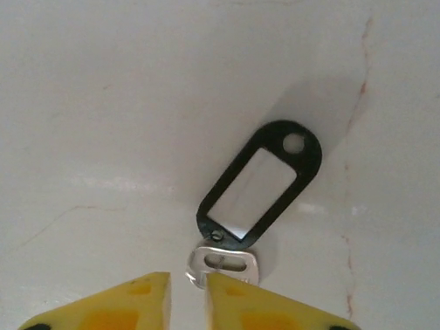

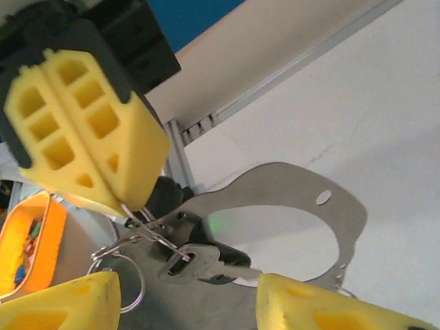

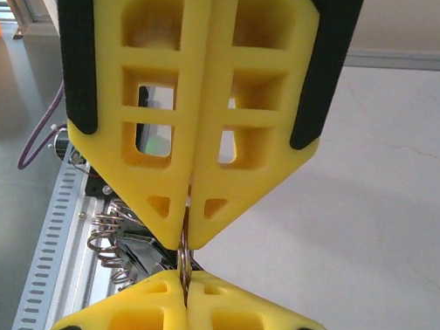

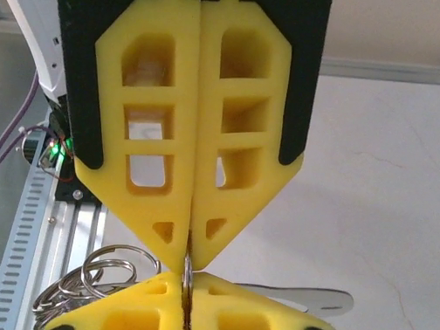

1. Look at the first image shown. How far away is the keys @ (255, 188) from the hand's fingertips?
1.5 in.
